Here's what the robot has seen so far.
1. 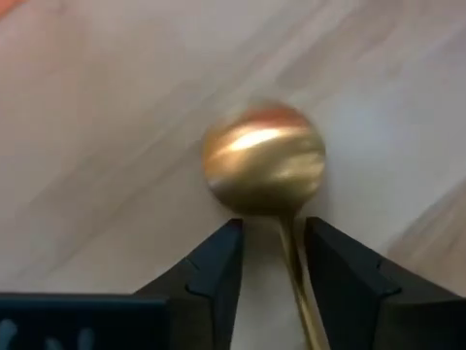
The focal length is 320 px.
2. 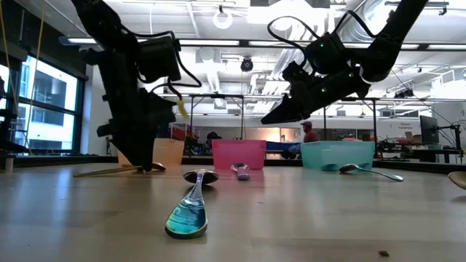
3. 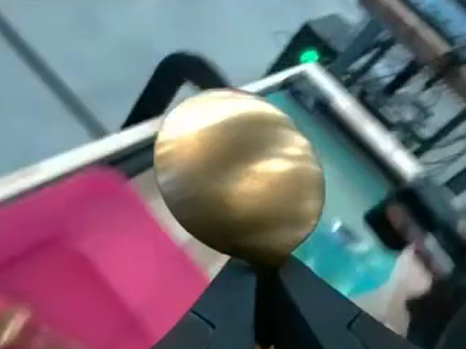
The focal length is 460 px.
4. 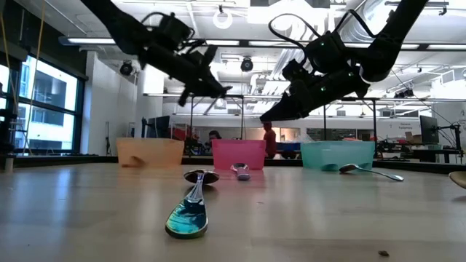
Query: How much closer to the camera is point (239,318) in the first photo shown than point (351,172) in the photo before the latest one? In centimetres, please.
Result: 36.4 centimetres.
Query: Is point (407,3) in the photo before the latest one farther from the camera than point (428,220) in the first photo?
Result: Yes.
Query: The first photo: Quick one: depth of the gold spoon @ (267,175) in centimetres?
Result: 9.7 centimetres.
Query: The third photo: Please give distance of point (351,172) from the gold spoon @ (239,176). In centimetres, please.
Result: 39.8 centimetres.
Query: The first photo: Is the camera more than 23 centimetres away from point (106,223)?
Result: No.
